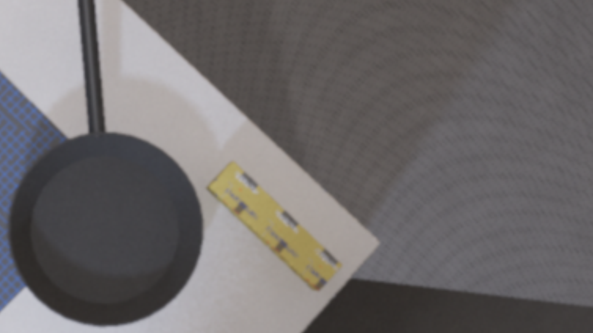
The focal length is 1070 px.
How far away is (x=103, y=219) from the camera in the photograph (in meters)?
1.335

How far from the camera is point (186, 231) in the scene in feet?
4.405

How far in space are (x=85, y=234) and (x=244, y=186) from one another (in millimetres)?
209

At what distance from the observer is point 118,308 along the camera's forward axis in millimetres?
1319

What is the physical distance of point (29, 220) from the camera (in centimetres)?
131.1

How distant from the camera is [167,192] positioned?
4.447ft

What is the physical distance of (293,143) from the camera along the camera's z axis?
2.061m

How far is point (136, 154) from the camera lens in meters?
1.336

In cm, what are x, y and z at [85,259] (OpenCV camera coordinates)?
(-26.4, 11.7, 132.7)

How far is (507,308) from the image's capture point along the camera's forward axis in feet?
3.916

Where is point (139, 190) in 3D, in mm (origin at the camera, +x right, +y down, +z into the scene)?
(-199, 31, 1348)

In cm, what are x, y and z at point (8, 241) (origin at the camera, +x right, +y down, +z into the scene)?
(-34.7, 8.9, 126.9)

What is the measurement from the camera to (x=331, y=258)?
136.2cm
